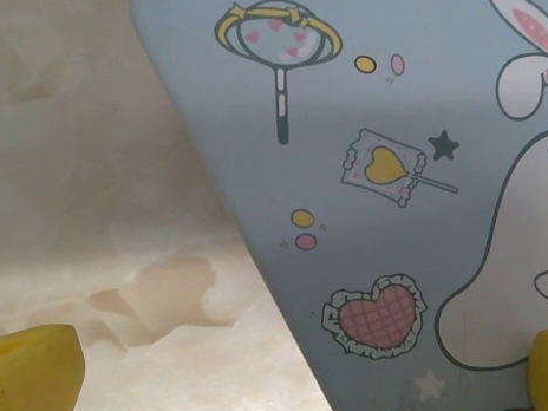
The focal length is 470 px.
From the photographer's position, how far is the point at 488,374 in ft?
0.296

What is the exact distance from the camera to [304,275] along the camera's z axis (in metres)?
0.088

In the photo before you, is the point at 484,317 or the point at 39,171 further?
the point at 39,171

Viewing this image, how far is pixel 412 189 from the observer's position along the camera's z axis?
89mm

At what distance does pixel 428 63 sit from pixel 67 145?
4.48 inches

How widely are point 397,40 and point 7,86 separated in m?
0.122

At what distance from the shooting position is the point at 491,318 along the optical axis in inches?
3.53

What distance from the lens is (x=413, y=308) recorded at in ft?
0.291

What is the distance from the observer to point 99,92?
15.0 centimetres

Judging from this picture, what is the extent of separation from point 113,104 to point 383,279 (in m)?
0.106

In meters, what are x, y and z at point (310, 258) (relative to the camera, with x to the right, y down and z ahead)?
(0.007, 0.010, 0.088)

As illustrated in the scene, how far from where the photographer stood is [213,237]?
0.513ft

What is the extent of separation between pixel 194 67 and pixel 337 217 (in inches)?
1.56

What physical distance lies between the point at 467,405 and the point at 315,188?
0.052 meters

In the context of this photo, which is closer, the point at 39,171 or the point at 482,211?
the point at 482,211

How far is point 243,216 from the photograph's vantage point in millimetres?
89

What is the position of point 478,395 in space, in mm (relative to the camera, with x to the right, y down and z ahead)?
(40, 37, 90)

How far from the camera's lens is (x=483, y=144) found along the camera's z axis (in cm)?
8.9

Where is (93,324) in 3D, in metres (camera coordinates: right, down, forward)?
(-0.057, 0.038, 0.153)

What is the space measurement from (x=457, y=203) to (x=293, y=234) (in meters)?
0.033

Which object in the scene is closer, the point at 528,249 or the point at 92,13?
the point at 528,249
